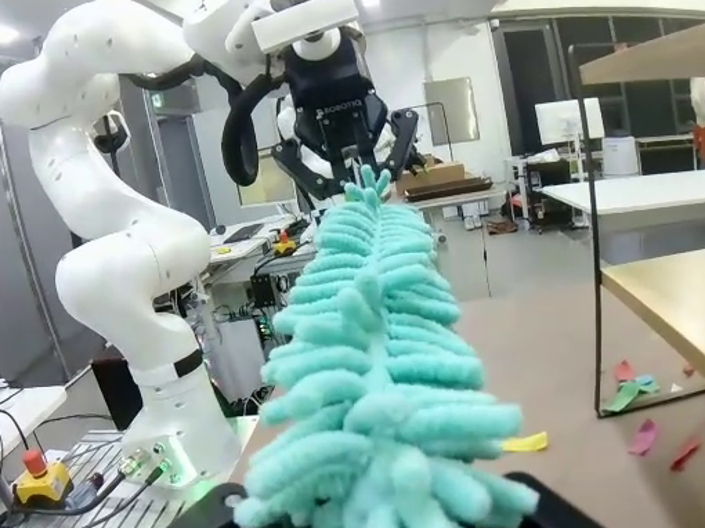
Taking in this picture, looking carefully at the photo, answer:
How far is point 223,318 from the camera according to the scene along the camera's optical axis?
7.851ft

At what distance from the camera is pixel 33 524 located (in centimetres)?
61.3

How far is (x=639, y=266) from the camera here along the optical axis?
1.342 ft

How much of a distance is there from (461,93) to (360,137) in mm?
6147

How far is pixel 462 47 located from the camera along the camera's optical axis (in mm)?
5920

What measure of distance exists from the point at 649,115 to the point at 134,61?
7031 mm

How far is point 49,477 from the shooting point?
2.185ft

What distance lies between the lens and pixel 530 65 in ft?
19.635

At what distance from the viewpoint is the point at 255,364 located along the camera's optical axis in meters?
2.377

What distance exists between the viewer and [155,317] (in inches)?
26.10

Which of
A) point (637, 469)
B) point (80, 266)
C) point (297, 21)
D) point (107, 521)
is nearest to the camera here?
point (297, 21)

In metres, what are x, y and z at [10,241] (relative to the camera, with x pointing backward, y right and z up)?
(-3.334, -2.739, 0.212)

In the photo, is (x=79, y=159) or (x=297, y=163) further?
(x=79, y=159)

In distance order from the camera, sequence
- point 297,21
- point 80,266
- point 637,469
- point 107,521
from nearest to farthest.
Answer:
point 297,21 < point 637,469 < point 80,266 < point 107,521

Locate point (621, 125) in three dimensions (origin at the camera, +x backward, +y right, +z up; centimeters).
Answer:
(-590.1, 363.0, 191.6)

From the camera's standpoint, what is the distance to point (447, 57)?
19.500 ft

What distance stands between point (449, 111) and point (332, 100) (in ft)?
19.903

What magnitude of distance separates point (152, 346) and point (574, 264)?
356.7cm

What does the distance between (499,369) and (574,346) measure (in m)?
0.115

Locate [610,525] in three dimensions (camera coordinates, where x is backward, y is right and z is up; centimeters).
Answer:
(-31.7, 20.4, -20.4)

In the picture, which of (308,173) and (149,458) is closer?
(308,173)

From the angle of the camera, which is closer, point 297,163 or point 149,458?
point 297,163

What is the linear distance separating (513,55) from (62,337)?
20.171 ft
